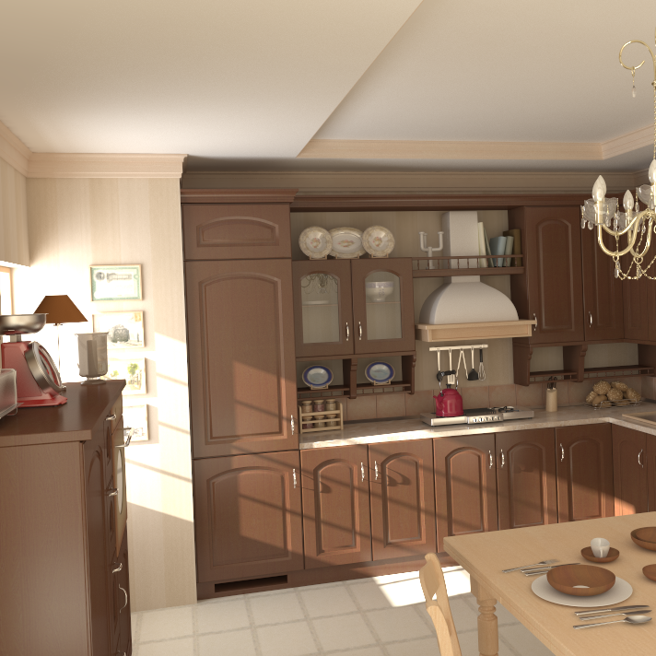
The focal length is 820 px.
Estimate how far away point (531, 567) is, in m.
2.692
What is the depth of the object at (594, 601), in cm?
246.6
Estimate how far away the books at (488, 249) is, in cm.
556.2
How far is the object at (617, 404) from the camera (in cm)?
574.0
